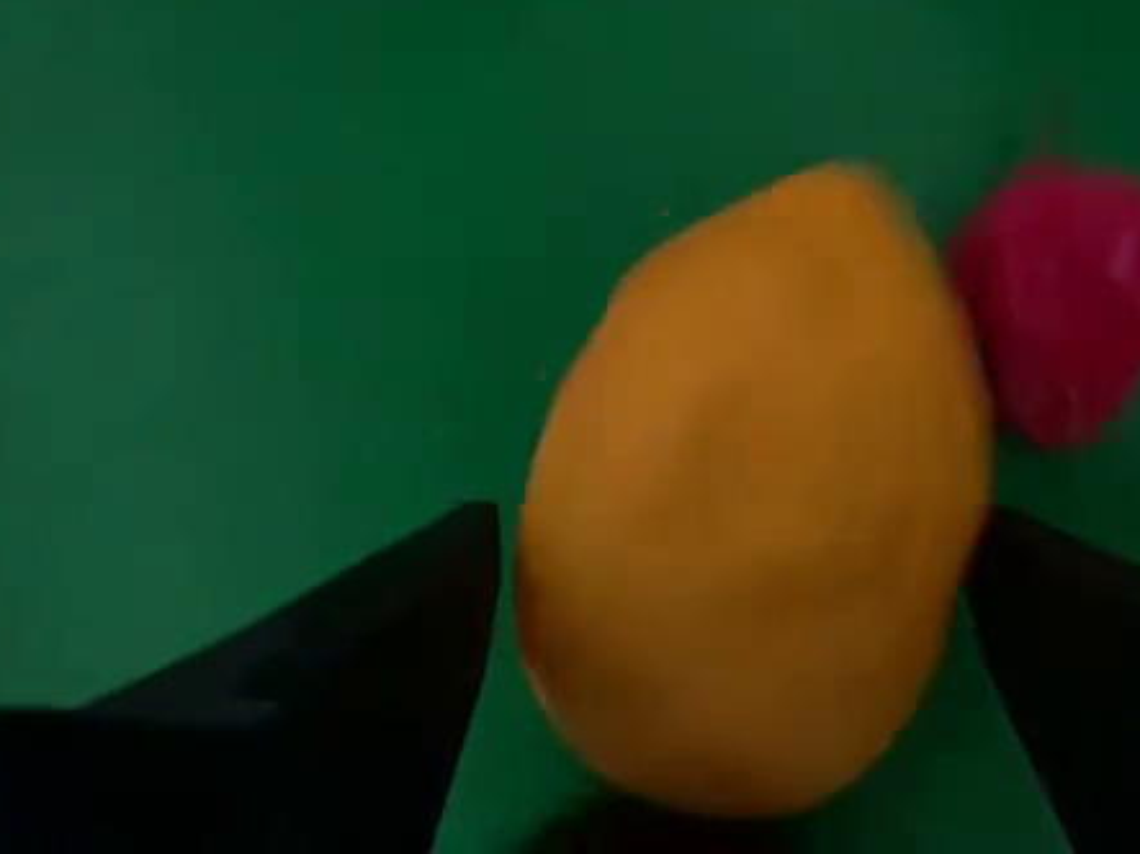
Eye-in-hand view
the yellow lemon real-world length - 8.1 cm
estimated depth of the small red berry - 10.6 cm
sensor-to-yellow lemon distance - 8.7 cm
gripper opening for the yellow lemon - 5.2 cm
